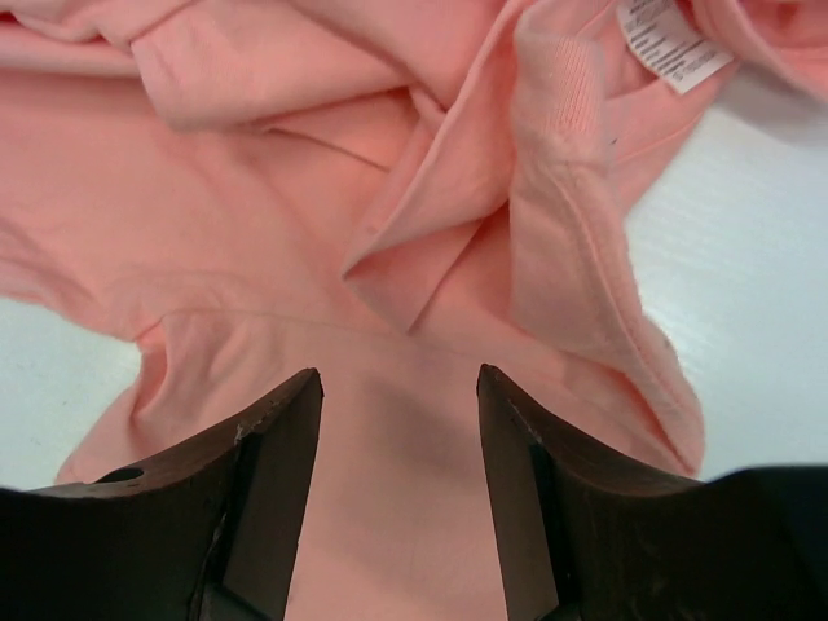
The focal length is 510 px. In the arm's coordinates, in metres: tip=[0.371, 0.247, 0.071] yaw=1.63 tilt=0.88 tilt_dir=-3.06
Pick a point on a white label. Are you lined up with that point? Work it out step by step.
White label: at (672, 44)
Spot straight below the gripper: (406, 366)
Error right in the image ≈ 0.093 m
Error up in the image ≈ 0.110 m
Image right, in the arm's axes = (cos(yaw), sin(yaw)) = (cos(1.63), sin(1.63)) = (-0.059, 0.998)
Image up, in the arm's axes = (-sin(yaw), cos(yaw)) = (-0.998, -0.059)
Move = error right * image right + error up * image up = 0.093 * (-0.059, 0.998) + 0.110 * (-0.998, -0.059) = (-0.115, 0.086) m
Target = tip + move = (0.371, 0.247) + (-0.115, 0.086) = (0.256, 0.333) m
Distance to move = sqrt((-0.115)^2 + 0.086^2) = 0.144 m
Lined up (within 0.02 m)? 0.144 >= 0.02, so no
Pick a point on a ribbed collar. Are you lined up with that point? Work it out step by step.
Ribbed collar: at (573, 93)
Spot straight below the gripper: (406, 366)
Error right in the image ≈ 0.043 m
Error up in the image ≈ 0.069 m
Image right, in the arm's axes = (cos(yaw), sin(yaw)) = (cos(1.63), sin(1.63)) = (-0.059, 0.998)
Image up, in the arm's axes = (-sin(yaw), cos(yaw)) = (-0.998, -0.059)
Move = error right * image right + error up * image up = 0.043 * (-0.059, 0.998) + 0.069 * (-0.998, -0.059) = (-0.071, 0.039) m
Target = tip + move = (0.371, 0.247) + (-0.071, 0.039) = (0.300, 0.286) m
Distance to move = sqrt((-0.071)^2 + 0.039^2) = 0.081 m
Lined up (within 0.02 m)? 0.081 >= 0.02, so no
